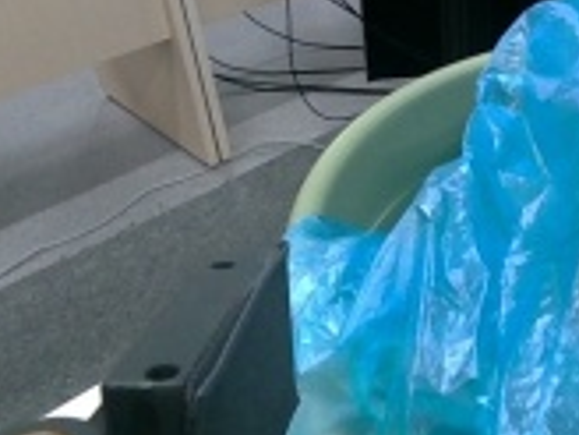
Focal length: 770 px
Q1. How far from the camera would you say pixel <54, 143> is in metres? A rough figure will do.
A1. ~2.0 metres.

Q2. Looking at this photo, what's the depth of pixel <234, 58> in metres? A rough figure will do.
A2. ~2.2 metres.

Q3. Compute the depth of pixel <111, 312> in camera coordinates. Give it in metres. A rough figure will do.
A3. ~1.5 metres.

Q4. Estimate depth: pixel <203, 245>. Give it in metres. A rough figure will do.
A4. ~1.6 metres.

